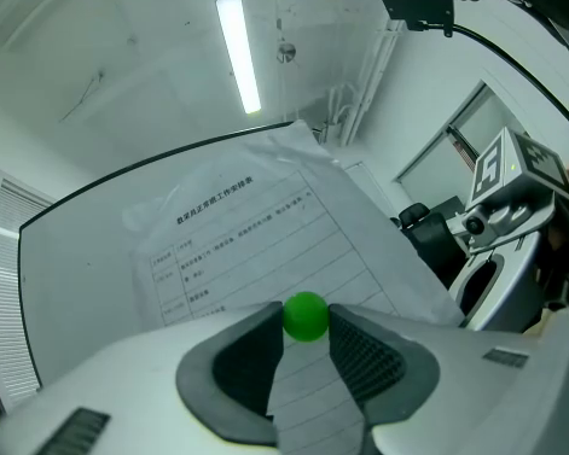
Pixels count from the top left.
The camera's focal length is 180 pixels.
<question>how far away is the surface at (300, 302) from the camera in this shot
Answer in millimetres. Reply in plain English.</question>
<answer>Along the camera's viewing axis, the surface at (300, 302) is 109mm out.</answer>
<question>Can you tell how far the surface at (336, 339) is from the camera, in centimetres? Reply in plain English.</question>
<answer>The distance between the lens and the surface at (336, 339) is 10.0cm.</answer>
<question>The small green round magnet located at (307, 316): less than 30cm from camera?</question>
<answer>yes</answer>
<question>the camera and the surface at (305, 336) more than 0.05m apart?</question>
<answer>yes</answer>
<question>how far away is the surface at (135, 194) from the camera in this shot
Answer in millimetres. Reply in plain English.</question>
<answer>The camera sees the surface at (135, 194) at a depth of 434mm.</answer>
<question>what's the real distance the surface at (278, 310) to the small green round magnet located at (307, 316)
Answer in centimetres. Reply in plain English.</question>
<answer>The 3D distance between the surface at (278, 310) and the small green round magnet located at (307, 316) comes to 1.9cm.</answer>
